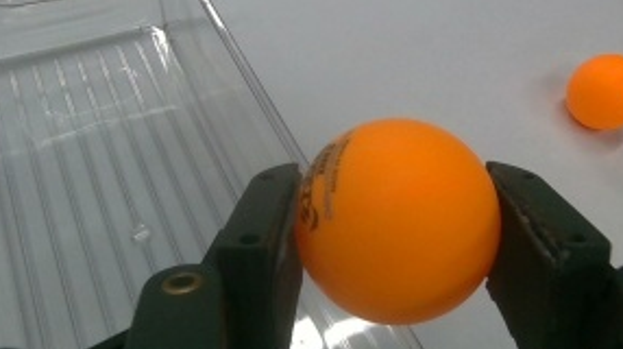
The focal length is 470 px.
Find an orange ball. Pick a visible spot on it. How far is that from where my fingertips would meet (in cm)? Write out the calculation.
Where the fingertips would meet: pixel (387, 203), depth ≈ 11.4 cm
Orange ball: pixel (606, 88), depth ≈ 23.8 cm
Forward = object depth - fingertip depth = 23.8 - 11.4 = 12.4 cm
Right of the fingertips ≈ 12.2 cm
Down from the fingertips ≈ -5.0 cm
Total distance = √(forward² + right² + down²) = √(12.4² + 12.2² + (-5.0)²) = 18.1 cm
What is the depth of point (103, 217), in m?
0.195
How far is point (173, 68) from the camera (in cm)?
24.6
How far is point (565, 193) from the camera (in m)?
0.235
